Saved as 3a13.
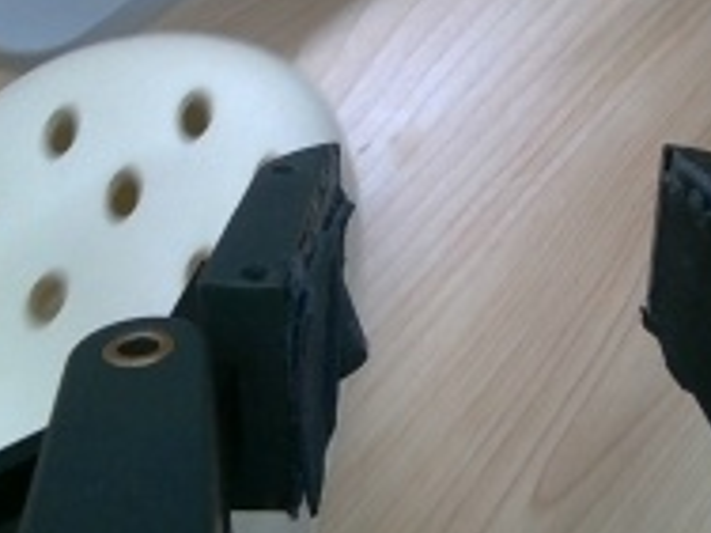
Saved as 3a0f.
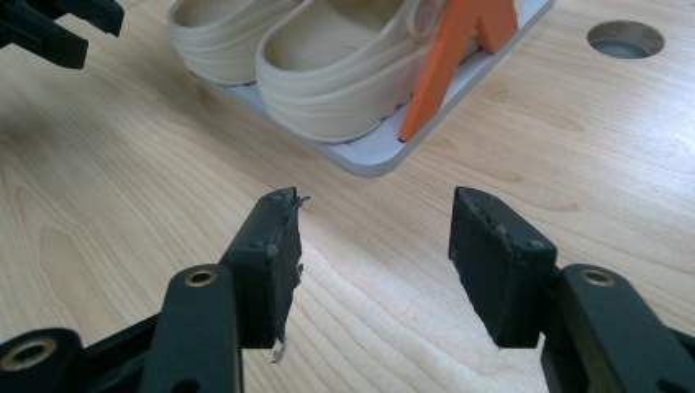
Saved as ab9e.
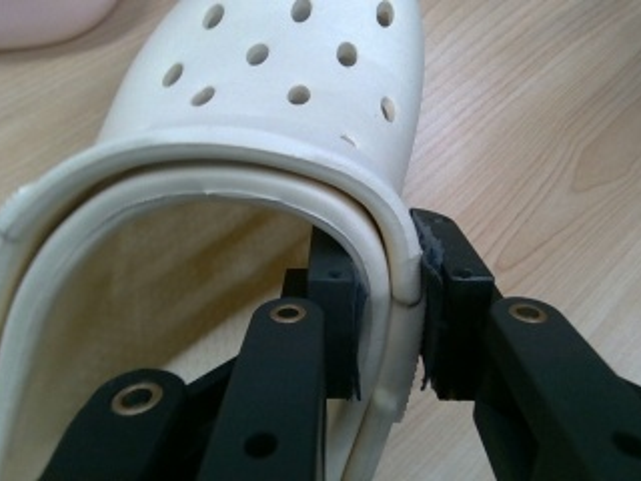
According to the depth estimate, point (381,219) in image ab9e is 0.084 m from the camera.
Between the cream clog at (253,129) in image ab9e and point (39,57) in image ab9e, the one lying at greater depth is point (39,57) in image ab9e.
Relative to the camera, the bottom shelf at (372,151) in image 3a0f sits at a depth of 0.228 m.
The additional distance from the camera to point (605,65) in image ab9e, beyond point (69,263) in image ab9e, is 0.142 m.
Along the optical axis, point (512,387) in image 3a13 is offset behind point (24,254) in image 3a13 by 0.063 m.
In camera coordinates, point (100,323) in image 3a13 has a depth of 0.137 m.
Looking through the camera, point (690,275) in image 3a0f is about 0.170 m away.
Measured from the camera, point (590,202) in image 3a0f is 0.199 m away.
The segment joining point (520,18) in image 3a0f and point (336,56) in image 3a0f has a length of 0.159 m.
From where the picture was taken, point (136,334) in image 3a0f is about 0.064 m away.
